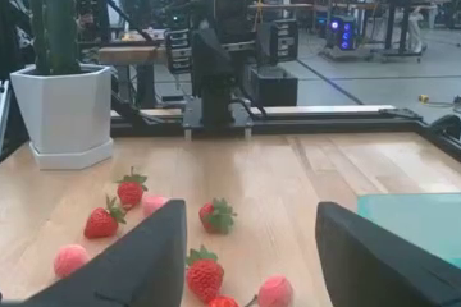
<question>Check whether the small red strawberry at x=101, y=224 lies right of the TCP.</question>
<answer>no</answer>
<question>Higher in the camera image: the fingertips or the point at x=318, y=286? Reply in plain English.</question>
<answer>The fingertips are higher in the camera image.</answer>
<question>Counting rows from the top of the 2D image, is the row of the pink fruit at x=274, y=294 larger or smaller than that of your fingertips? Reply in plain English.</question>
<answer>The row number is larger for the pink fruit at x=274, y=294.</answer>
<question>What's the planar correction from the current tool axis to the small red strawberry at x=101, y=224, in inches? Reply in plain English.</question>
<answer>In the gripper's frame, pointing the fingers straight at the small red strawberry at x=101, y=224 calls for a shift of 5.1 inches to the left and 6.5 inches down.</answer>
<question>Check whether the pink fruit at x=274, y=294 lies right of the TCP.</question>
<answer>yes</answer>
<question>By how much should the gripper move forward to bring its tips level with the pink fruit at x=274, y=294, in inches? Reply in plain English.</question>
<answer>The forward offset of the pink fruit at x=274, y=294 from the gripper's fingertips along the gripper's axis is 7.0 inches.</answer>
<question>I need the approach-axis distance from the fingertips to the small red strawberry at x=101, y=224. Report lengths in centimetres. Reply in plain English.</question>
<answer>Depth-wise, along the approach, the small red strawberry at x=101, y=224 lies in front of the fingers by 29.6 centimetres.</answer>
